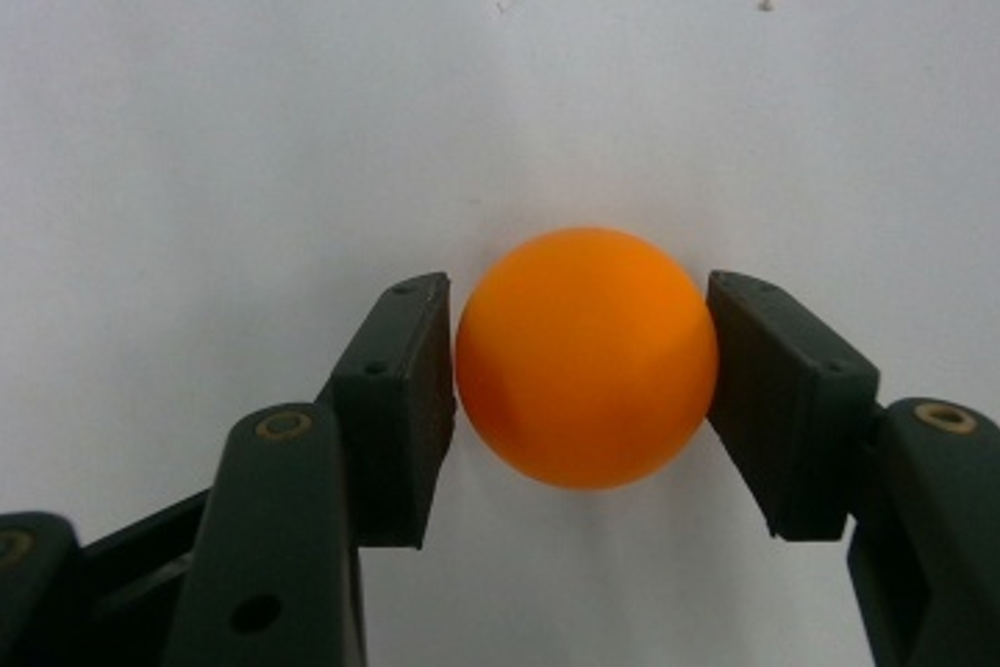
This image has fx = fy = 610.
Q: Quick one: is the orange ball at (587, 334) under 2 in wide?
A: Yes.
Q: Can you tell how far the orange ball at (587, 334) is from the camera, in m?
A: It's roughly 0.079 m from the lens.
